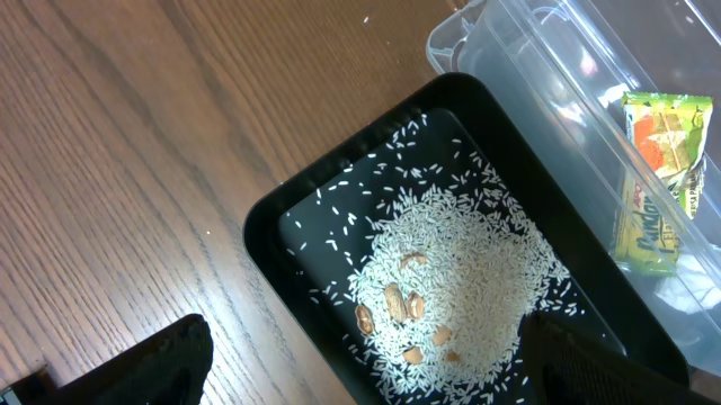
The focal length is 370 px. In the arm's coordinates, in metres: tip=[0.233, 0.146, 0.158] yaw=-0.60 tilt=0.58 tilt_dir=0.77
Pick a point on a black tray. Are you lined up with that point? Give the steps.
Black tray: at (454, 101)
Where the gripper would land: (331, 276)
Error right in the picture ≈ 0.087 m
Error up in the picture ≈ 0.128 m
Picture right, in the arm's axes = (cos(yaw), sin(yaw)) = (cos(-0.60), sin(-0.60)) = (0.825, -0.565)
Picture up, in the arm's axes = (-sin(yaw), cos(yaw)) = (0.565, 0.825)
Move = error right × picture right + error up × picture up = 0.087 × (0.825, -0.565) + 0.128 × (0.565, 0.825) = (0.144, 0.056) m
Goal = tip + move = (0.233, 0.146) + (0.144, 0.056) = (0.377, 0.202) m
Distance to move = √(0.144² + 0.056²) = 0.155 m
Lined up (within 0.02 m)? 0.155 ≥ 0.02, so no
